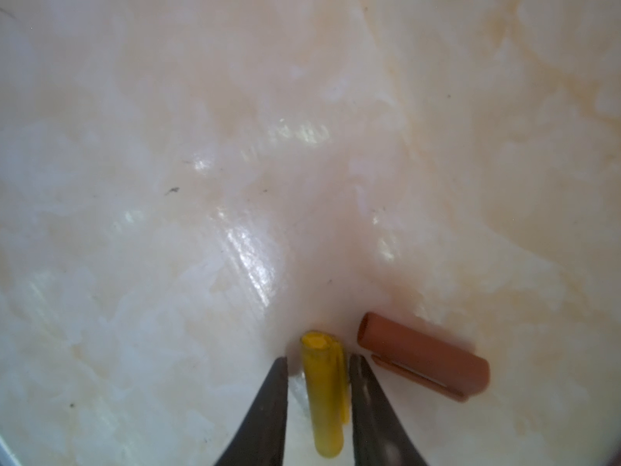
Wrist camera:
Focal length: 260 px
The z-distance from the camera to the yellow cap @ [325, 403] is 94 mm.
Along the camera's viewing axis, the brown cap @ [425, 359] is 86 mm out.
The camera depth at pixel [72, 357] is 112 mm.
Pixel [192, 360] sits 106 mm from the camera.
